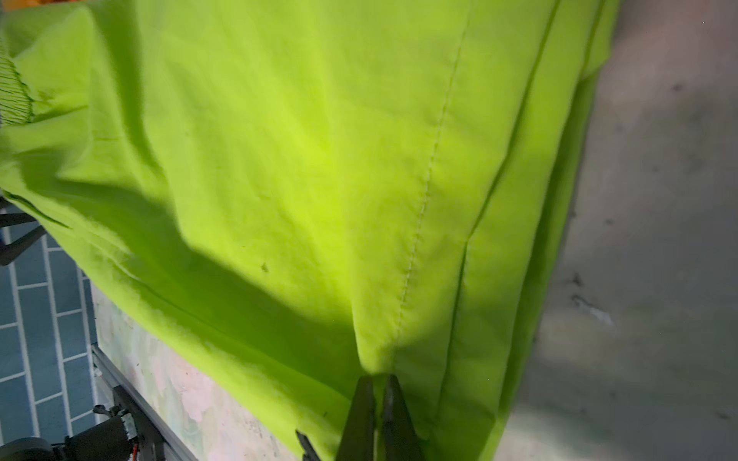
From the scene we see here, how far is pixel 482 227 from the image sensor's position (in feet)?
0.275

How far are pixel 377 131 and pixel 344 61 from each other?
2.7 centimetres

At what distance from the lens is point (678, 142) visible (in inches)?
2.73

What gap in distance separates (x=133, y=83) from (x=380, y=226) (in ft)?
0.792

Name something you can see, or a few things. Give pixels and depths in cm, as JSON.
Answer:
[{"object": "hem", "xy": [399, 339], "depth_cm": 9.4}]

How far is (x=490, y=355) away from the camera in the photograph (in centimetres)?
8.7

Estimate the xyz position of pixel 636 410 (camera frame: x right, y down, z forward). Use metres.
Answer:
(0.079, 0.048, 0.078)

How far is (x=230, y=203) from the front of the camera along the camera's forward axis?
0.144m

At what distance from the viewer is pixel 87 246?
21.8 cm

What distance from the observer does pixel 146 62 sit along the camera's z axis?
0.186m

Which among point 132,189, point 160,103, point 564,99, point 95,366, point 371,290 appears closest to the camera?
point 564,99

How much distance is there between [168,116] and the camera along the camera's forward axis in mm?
172

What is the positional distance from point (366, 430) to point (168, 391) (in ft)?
1.221

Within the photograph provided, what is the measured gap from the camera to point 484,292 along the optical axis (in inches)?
3.36

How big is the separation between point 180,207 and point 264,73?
11.0 cm

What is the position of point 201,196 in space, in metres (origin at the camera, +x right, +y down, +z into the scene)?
(-0.105, -0.023, 0.156)

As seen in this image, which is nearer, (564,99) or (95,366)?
(564,99)

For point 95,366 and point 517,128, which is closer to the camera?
point 517,128
